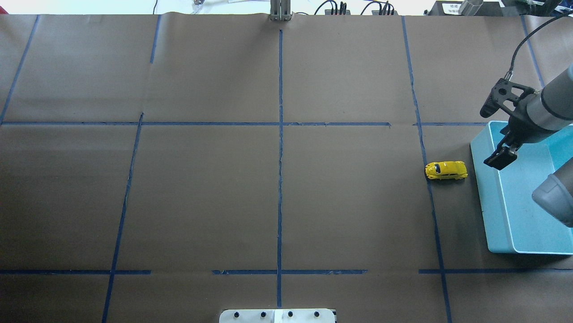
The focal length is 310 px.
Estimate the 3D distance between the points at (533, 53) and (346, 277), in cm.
92.3
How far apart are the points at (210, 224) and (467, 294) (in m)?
0.64
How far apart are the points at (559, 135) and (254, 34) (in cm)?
92.1
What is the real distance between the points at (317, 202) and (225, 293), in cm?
31.3
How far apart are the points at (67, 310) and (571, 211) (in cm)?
100.0
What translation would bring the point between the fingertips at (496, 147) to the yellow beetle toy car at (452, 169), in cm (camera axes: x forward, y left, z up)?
8.0, 6.0, -5.3
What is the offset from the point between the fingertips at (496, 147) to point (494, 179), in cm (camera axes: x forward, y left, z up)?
2.3, -1.0, -7.4
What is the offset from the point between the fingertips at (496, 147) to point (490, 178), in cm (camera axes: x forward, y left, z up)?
4.3, -1.4, -7.3
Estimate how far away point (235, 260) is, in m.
0.77
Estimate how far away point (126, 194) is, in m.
0.82
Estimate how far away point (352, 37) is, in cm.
101.6
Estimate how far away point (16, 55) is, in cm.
97.5
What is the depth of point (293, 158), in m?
0.86
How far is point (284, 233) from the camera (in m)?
0.79
